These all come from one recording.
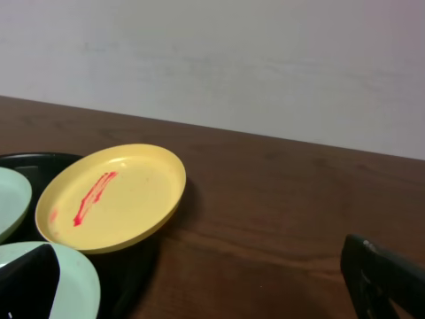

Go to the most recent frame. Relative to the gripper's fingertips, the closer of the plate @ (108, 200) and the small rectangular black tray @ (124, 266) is the small rectangular black tray.
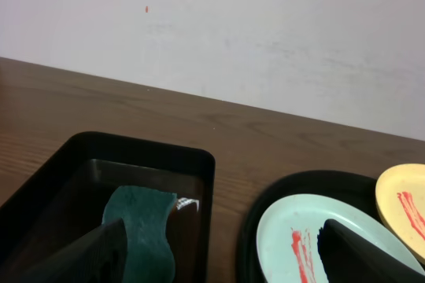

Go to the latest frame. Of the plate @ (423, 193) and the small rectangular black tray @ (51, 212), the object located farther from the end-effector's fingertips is the plate.
